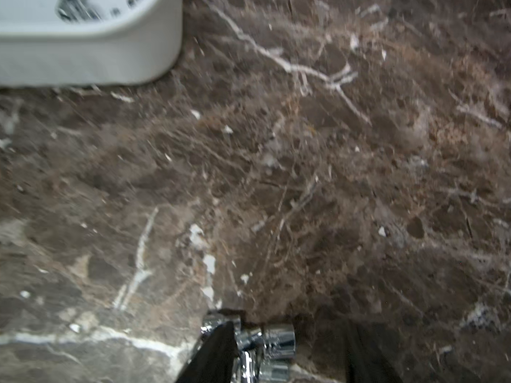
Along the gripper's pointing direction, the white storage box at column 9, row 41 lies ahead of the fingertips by 9.2 cm.
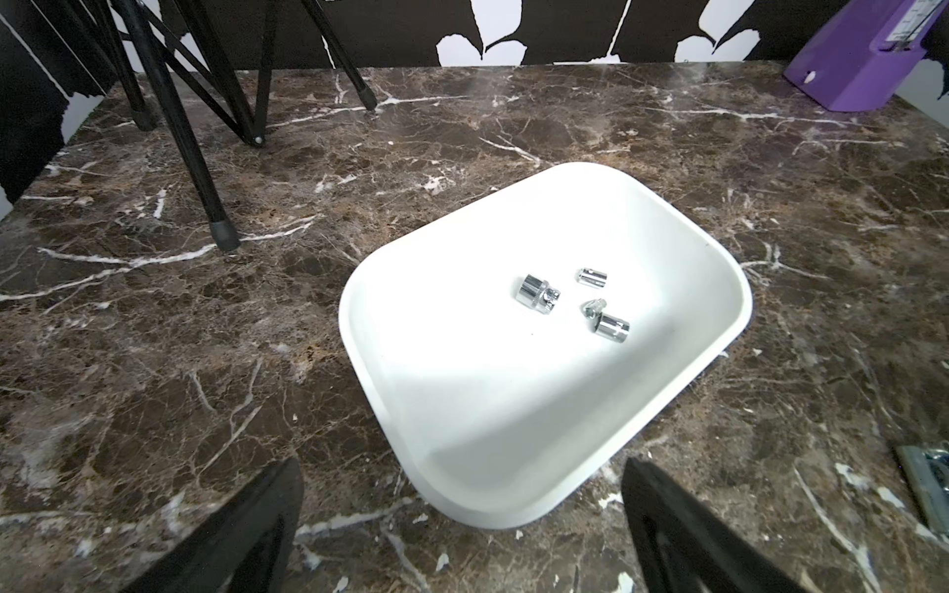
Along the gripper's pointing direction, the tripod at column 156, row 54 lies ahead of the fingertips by 19.7 cm.
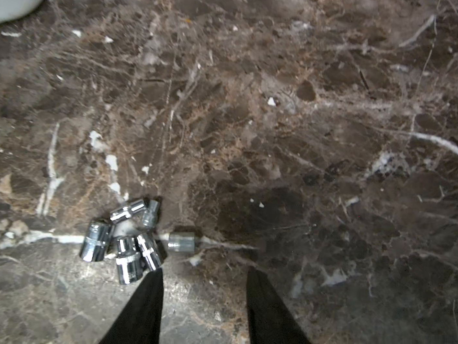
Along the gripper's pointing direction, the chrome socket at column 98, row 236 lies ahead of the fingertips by 5.1 cm.
